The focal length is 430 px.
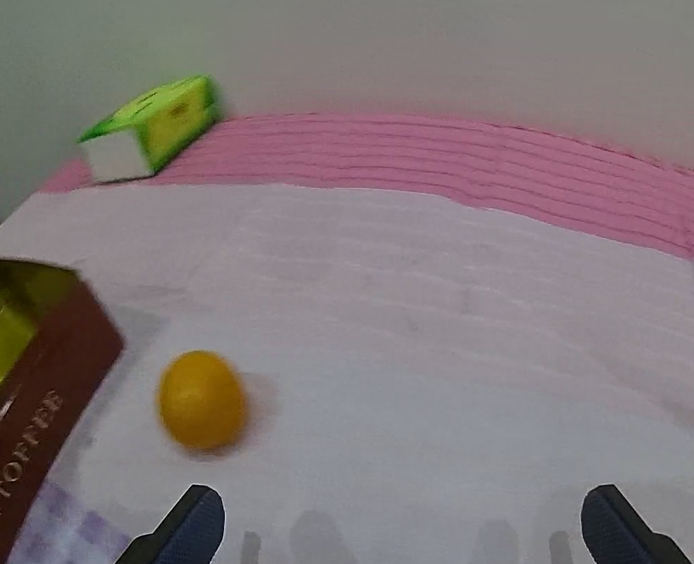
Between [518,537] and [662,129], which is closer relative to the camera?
[518,537]

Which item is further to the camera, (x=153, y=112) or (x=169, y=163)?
(x=169, y=163)

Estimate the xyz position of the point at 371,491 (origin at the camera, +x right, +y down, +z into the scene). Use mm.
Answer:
(8, 73, 139)

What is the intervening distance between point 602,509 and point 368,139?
13.24 inches

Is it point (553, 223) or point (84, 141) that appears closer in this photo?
point (553, 223)

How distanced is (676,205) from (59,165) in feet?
2.86

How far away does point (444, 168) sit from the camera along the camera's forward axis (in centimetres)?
30.6

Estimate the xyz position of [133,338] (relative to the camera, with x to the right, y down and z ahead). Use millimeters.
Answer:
(-120, 26, 218)

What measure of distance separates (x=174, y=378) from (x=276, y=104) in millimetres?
366

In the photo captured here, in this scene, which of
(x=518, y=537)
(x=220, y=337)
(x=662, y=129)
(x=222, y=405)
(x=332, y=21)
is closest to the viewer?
(x=518, y=537)

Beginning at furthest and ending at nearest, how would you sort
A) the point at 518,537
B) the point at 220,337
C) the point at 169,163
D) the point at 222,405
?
the point at 169,163
the point at 220,337
the point at 222,405
the point at 518,537

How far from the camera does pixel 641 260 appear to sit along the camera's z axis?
0.21 metres

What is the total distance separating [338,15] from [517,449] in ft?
1.26

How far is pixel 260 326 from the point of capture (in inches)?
8.22

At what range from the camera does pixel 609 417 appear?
0.14 meters

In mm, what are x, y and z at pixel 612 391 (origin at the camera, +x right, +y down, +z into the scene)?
(112, 43, 153)

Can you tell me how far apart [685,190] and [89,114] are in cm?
73.6

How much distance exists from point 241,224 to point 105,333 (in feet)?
0.38

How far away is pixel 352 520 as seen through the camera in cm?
13.2

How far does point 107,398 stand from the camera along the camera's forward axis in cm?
18.9

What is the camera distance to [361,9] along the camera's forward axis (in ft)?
1.11

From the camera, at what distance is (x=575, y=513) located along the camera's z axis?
0.12 m

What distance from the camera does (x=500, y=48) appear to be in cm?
31.6
